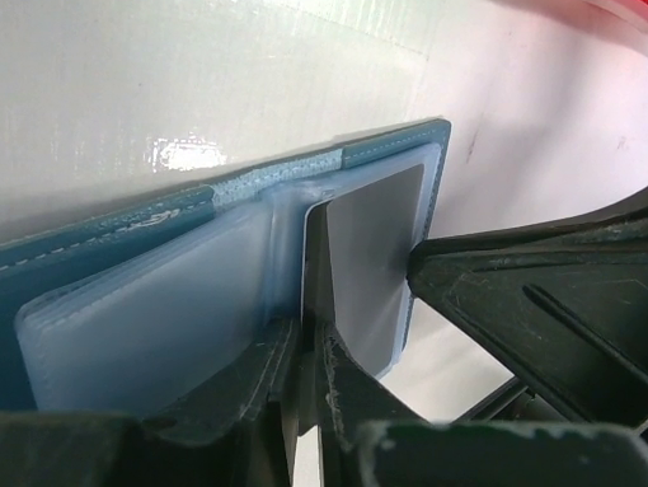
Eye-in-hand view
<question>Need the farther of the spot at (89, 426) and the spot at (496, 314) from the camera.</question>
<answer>the spot at (496, 314)</answer>
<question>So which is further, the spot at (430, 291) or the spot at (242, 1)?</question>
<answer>the spot at (430, 291)</answer>
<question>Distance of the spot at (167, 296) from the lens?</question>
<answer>4.0 inches</answer>
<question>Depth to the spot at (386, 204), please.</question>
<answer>6.0 inches</answer>
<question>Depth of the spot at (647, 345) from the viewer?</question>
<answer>5.8 inches</answer>
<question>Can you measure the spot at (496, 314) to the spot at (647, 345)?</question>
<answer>1.7 inches</answer>
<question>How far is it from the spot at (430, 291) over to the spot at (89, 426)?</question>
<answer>5.6 inches</answer>
